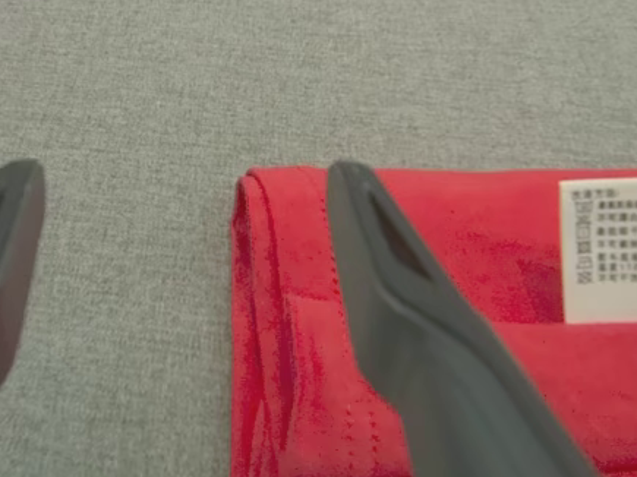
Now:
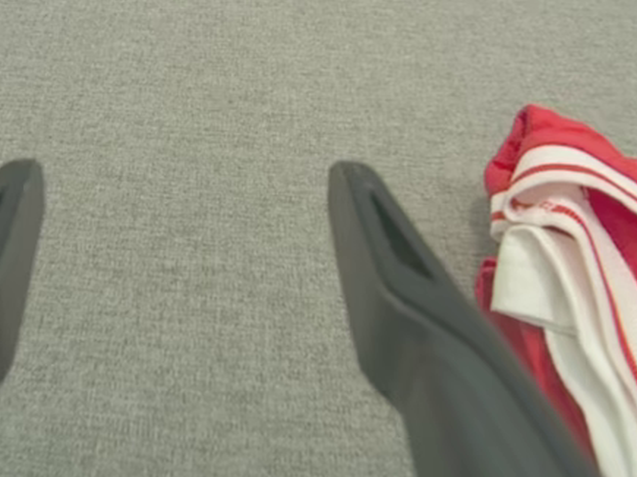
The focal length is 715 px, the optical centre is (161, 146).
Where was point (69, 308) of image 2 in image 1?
[133, 222]
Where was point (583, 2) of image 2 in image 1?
out of view
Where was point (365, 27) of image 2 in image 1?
out of view
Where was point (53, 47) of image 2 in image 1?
out of view
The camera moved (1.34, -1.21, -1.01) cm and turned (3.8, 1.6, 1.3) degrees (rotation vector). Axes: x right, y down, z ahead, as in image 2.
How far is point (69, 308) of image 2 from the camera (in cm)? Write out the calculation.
Match in image 1: (133, 222)
Lens distortion: small
With the camera's turn undone = (133, 222) rotated by (-3.8, -1.6, -1.3) degrees = (115, 271)
Shift in x = 115 − 69 = 46 px
Pixels from centre = 115 − 161 = -46 px
Depth = (focal length × move right − pixels from centre × move ahead) / shift = (715 × 1.34 − (-46) × (-1.01)) / 46 = (958.1 − 46.46) / 46 = 911.64 / 46 = 19.8 cm
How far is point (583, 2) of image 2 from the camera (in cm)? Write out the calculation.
Match in image 1: out of view, so can't triangulate
Depth by eye ≈ 35.1 cm
